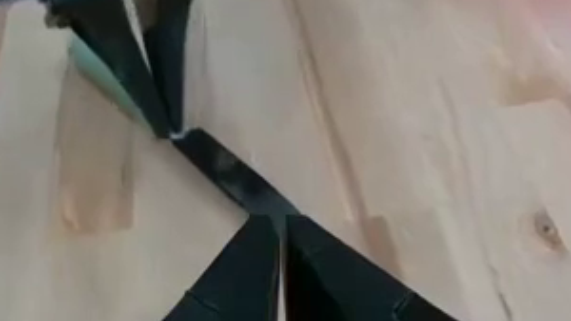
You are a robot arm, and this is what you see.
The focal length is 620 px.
Seen from the camera, pixel <113, 23> lies at a depth of 260 millimeters.
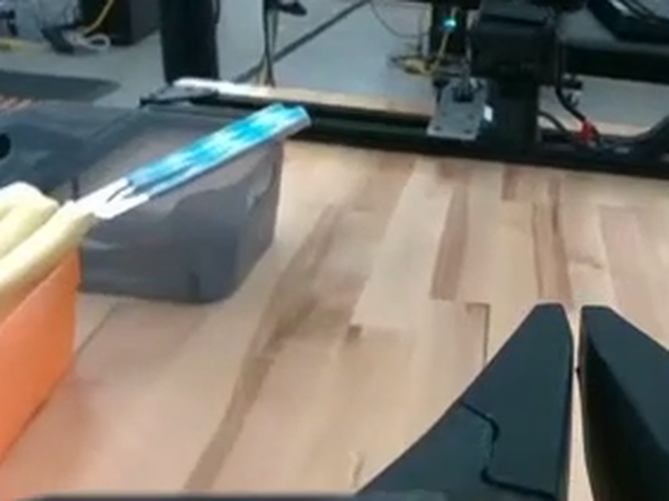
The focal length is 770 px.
Seen from the camera, pixel <606, 213> lies at a depth of 652 millimeters.
